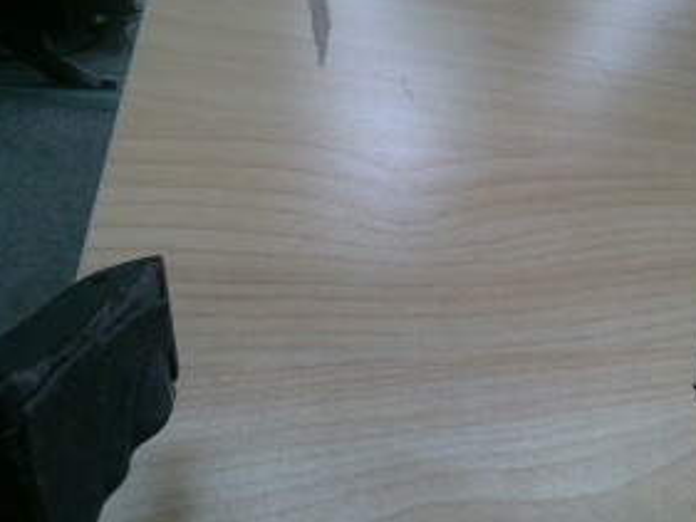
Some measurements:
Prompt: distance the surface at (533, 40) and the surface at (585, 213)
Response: 13.4 cm

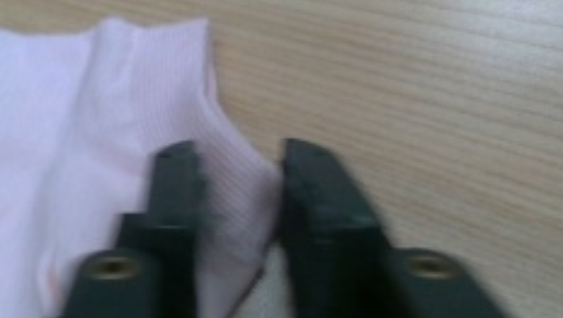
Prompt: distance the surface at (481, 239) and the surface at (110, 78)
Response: 8.5 cm

